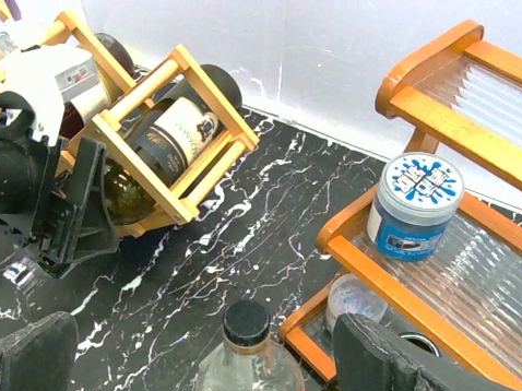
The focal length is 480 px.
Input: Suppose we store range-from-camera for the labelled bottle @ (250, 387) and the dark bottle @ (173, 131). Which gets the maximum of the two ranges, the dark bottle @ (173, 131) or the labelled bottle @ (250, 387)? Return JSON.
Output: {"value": "the dark bottle"}
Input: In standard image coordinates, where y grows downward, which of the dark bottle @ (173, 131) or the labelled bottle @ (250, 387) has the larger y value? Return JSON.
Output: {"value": "the labelled bottle"}
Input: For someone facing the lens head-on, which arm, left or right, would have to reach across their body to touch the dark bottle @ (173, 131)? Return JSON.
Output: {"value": "left"}
